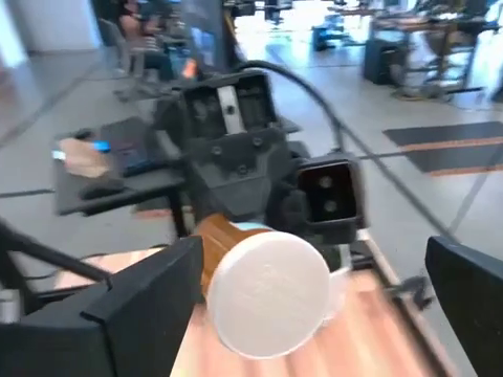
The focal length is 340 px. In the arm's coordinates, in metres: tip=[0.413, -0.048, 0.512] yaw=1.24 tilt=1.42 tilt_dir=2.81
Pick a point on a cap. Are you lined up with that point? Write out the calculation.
Cap: at (266, 291)
Where the gripper would land, going straight down: (316, 282)
Error right in the image ≈ -0.017 m
Error up in the image ≈ -0.003 m
Image right, in the arm's axes = (cos(yaw), sin(yaw)) = (cos(1.24), sin(1.24)) = (0.325, 0.946)
Image up, in the arm's axes = (-sin(yaw), cos(yaw)) = (-0.946, 0.325)
Move = error right × image right + error up × image up = -0.017 × (0.325, 0.946) + (-0.003) × (-0.946, 0.325) = (-0.003, -0.017) m
Goal = tip + move = (0.413, -0.048) + (-0.003, -0.017) = (0.410, -0.065) m
Length of the move = √((-0.003)² + (-0.017)²) = 0.017 m
Lined up (within 0.02 m)? 0.017 < 0.02, so yes
